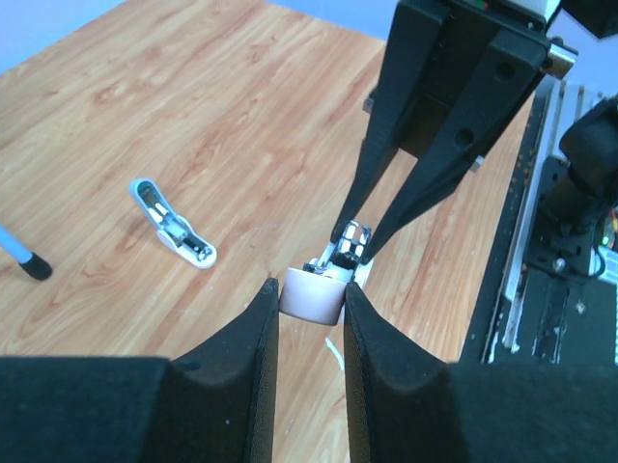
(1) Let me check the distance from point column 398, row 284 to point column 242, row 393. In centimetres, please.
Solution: 39.4 centimeters
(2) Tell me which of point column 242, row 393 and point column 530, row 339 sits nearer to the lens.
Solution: point column 242, row 393
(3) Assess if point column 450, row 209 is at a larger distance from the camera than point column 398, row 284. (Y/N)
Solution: Y
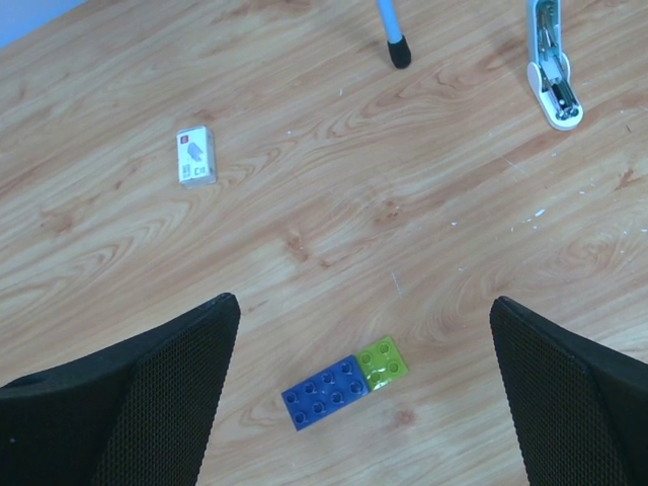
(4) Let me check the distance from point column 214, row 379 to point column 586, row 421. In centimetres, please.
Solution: 9.6 centimeters
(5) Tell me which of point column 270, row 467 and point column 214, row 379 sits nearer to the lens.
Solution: point column 214, row 379
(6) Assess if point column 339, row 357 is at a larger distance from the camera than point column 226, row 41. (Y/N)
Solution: N
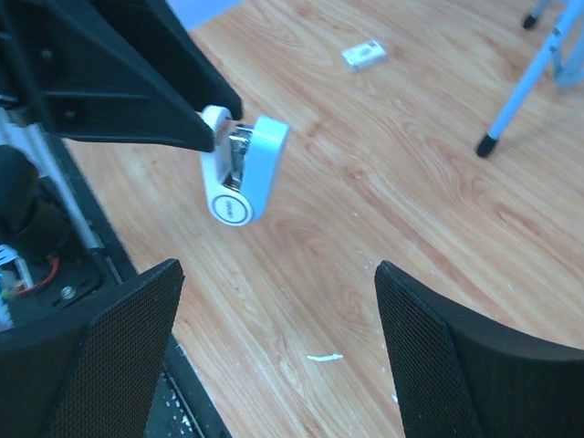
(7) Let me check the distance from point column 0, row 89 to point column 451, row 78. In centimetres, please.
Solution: 51.7 centimeters
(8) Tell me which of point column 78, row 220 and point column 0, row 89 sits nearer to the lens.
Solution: point column 0, row 89
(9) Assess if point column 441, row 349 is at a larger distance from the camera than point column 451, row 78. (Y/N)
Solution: N
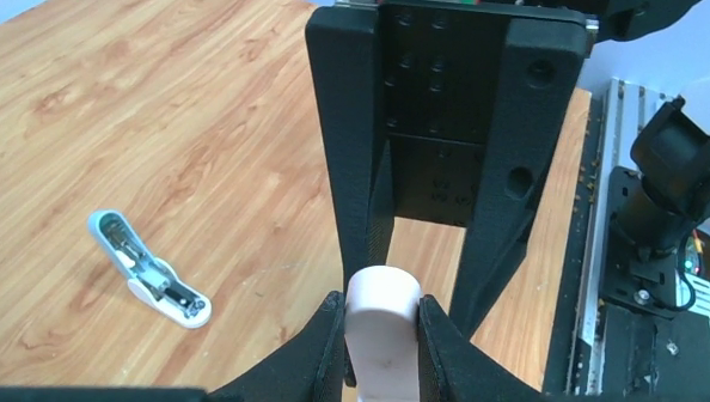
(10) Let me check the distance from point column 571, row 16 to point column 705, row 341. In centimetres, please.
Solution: 42.4 centimeters
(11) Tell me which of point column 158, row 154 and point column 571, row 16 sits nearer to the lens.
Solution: point column 571, row 16
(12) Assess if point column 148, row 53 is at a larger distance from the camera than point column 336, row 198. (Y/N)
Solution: Y
